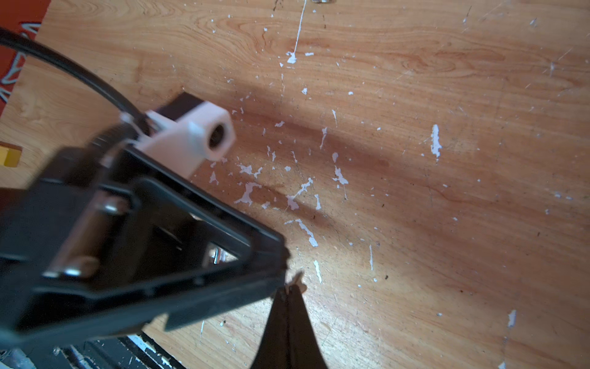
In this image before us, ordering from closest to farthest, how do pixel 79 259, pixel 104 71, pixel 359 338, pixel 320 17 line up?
pixel 79 259 → pixel 359 338 → pixel 320 17 → pixel 104 71

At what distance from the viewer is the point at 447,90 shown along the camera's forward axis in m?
0.19

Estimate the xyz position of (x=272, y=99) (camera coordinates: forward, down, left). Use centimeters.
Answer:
(24.5, -8.7, 1.9)

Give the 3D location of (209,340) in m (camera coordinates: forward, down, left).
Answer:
(0.220, 0.162, 0.084)

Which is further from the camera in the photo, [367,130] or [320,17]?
[320,17]

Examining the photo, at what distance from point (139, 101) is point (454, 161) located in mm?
399

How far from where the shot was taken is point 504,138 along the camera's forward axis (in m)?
0.18

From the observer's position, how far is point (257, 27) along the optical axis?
26.7cm

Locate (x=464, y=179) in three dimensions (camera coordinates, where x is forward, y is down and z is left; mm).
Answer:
(179, 1, -154)

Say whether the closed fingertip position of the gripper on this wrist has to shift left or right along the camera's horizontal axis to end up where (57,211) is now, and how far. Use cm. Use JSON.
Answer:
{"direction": "left", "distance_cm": 8.1}

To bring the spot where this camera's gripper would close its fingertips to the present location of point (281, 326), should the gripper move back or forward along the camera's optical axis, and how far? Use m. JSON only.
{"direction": "back", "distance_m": 0.025}

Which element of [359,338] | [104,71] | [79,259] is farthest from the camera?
[104,71]

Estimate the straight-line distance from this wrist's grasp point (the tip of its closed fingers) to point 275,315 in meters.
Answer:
0.02

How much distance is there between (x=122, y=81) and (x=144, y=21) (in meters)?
0.10

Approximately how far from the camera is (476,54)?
192mm

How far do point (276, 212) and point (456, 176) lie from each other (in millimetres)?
169

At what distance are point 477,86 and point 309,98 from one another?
0.16 m

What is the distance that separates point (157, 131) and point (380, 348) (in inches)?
9.52

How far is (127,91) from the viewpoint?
318mm

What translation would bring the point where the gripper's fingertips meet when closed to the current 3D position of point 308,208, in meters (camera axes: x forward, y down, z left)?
(0.118, -0.021, -0.022)

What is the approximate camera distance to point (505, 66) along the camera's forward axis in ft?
0.60

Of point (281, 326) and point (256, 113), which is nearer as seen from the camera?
point (281, 326)

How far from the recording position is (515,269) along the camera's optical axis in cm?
16.1

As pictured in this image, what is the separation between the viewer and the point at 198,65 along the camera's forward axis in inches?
11.25

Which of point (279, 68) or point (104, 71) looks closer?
point (279, 68)

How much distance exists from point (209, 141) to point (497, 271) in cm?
24.5

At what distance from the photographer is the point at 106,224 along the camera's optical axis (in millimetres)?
79
